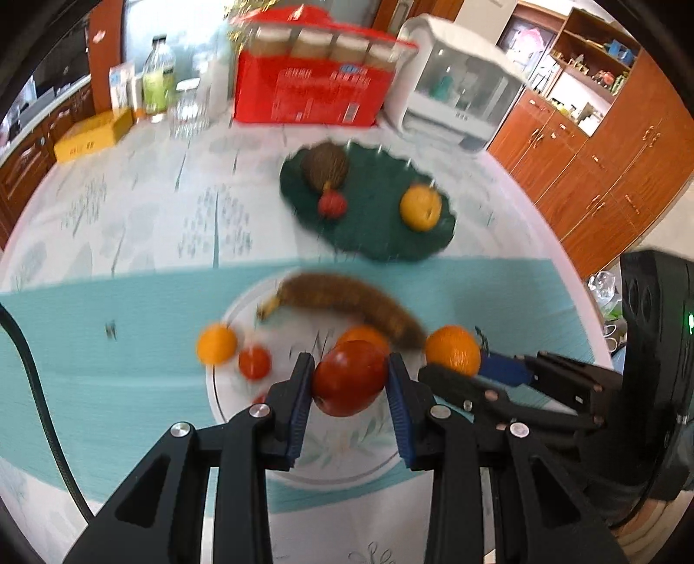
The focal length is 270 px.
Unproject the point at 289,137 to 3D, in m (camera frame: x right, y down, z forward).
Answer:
(-0.096, -0.269, 0.396)

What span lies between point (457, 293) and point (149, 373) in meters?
0.34

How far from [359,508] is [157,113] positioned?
71.2cm

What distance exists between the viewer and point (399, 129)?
1.606ft

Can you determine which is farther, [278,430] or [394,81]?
[394,81]

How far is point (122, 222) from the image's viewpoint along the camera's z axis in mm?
237

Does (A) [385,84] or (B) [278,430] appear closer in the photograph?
(B) [278,430]

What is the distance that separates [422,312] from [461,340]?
134mm

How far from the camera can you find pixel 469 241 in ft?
1.20

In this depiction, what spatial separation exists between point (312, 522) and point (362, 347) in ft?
0.55

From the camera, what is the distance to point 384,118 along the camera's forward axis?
0.54 metres

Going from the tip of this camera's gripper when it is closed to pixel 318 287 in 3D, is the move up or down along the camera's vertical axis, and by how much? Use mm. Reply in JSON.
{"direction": "up", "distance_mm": 40}

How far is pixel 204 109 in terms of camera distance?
34.4 cm

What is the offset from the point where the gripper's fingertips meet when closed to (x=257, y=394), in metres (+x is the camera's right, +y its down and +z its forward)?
(-0.071, 0.047, 0.067)

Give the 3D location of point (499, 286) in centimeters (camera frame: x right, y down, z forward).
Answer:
(22.0, -1.1, 33.6)

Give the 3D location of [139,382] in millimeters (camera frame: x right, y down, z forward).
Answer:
(-176, 76, 169)

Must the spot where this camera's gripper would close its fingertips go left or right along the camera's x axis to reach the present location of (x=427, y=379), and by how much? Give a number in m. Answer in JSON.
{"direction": "right", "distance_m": 0.047}

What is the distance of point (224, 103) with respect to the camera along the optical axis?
15.74 inches

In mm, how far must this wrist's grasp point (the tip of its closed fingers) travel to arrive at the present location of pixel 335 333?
112

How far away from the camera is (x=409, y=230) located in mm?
329

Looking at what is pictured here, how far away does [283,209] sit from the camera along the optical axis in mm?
304

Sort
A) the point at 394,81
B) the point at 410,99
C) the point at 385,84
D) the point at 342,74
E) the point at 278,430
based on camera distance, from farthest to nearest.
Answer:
the point at 394,81
the point at 410,99
the point at 385,84
the point at 342,74
the point at 278,430

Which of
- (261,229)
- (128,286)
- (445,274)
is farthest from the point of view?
(445,274)

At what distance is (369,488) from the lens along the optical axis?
0.582ft

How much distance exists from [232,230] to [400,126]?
0.43 m

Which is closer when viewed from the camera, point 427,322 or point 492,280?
point 427,322

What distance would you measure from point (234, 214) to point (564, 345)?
52.0 centimetres
